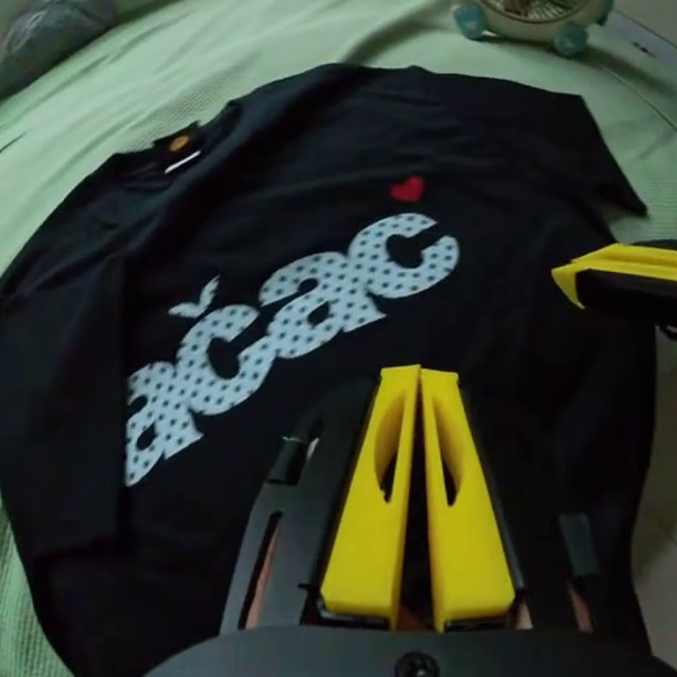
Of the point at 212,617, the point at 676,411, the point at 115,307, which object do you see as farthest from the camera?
the point at 676,411

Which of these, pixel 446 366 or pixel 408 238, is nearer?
pixel 446 366

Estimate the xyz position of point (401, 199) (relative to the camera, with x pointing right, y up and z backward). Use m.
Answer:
(0.063, 0.151, -0.384)

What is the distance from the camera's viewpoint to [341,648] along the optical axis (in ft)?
0.147

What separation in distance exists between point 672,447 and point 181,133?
1409mm

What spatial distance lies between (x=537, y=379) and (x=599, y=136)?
0.440 m

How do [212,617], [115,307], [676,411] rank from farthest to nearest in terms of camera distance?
[676,411] > [115,307] > [212,617]

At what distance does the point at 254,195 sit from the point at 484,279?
26.5cm

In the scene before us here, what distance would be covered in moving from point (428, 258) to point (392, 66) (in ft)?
1.272

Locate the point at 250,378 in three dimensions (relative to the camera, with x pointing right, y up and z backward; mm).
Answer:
(-77, -33, -317)

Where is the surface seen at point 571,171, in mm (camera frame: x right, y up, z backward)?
(281, 226, -386)

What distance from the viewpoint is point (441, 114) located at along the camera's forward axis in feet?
1.443

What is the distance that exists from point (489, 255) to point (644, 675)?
359 mm

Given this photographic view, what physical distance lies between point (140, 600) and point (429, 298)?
0.372m

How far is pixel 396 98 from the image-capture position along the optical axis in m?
0.458

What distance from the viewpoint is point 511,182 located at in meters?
0.382

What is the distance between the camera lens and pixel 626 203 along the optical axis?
1.193 ft

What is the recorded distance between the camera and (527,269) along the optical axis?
1.083ft

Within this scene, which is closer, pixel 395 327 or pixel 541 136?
pixel 395 327

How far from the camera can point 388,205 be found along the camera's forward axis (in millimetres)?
382

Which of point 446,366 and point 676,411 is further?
point 676,411

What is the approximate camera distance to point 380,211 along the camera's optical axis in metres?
0.380

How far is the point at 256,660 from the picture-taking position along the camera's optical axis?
0.147ft
